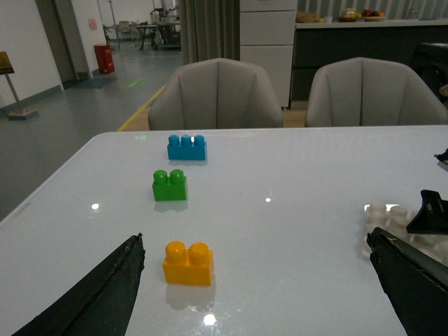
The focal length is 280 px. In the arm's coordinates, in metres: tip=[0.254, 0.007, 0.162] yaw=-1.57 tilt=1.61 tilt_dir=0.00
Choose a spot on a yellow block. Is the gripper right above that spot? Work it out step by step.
Yellow block: at (187, 263)
Spot straight below the gripper: below the image
Gap right in the image ≈ -0.052 m
Gap up in the image ≈ 0.190 m
Image right, in the arm's axes = (cos(yaw), sin(yaw)) = (cos(-1.57), sin(-1.57)) = (0.001, -1.000)
Image up, in the arm's axes = (-sin(yaw), cos(yaw)) = (1.000, 0.001)
Move = gap right × image right + gap up × image up = -0.052 × (0.001, -1.000) + 0.190 × (1.000, 0.001) = (0.190, 0.052) m
New position = tip + move = (0.254, 0.007) + (0.190, 0.052) = (0.444, 0.059) m
Length of the move = √(0.190² + 0.052²) = 0.197 m
Lined up (within 0.02 m)? 0.197 ≥ 0.02, so no
